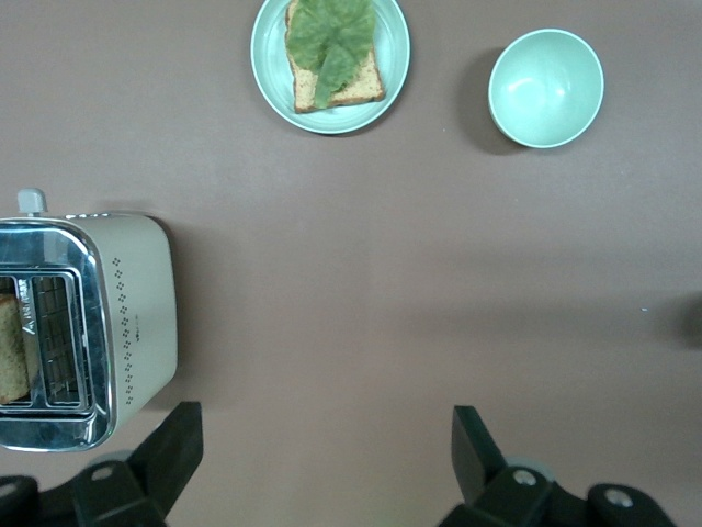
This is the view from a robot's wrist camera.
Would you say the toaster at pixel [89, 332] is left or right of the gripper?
Left
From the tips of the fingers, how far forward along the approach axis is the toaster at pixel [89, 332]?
268 millimetres
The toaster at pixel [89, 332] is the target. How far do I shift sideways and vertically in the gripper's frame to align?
263 millimetres to the left, 27 millimetres down
